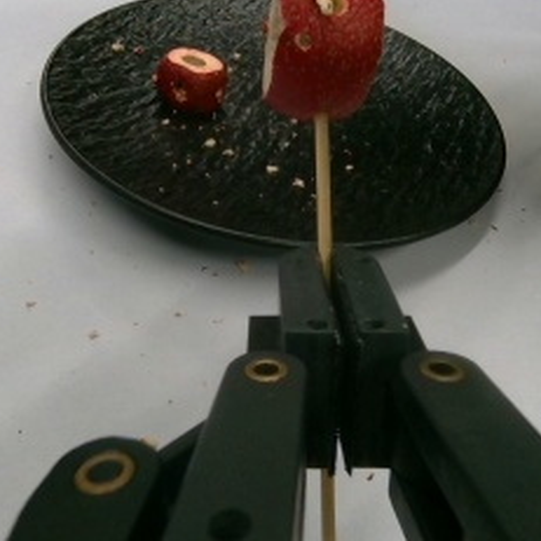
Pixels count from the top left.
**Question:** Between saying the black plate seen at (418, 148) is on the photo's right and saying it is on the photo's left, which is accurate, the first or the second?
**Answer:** the first

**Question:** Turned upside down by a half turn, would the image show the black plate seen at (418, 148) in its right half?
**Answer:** no

